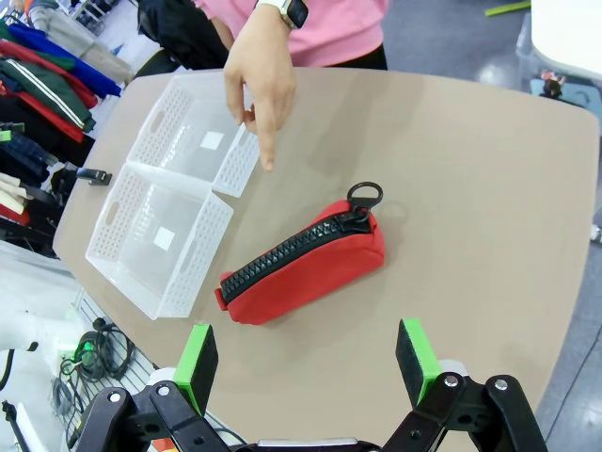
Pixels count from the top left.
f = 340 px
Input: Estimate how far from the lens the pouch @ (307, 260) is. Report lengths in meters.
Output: 0.361 meters
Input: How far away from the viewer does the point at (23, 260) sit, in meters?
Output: 1.657 meters
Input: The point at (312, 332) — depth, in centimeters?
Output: 42.6 centimeters
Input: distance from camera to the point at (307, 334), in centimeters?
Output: 42.8 centimeters
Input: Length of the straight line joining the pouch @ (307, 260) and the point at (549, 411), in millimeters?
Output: 1176 millimeters
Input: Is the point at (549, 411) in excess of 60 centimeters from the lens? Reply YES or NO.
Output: YES
